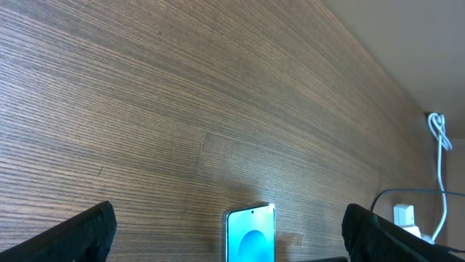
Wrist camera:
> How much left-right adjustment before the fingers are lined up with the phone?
1.9 centimetres to the right, approximately.
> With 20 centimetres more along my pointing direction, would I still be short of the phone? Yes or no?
no
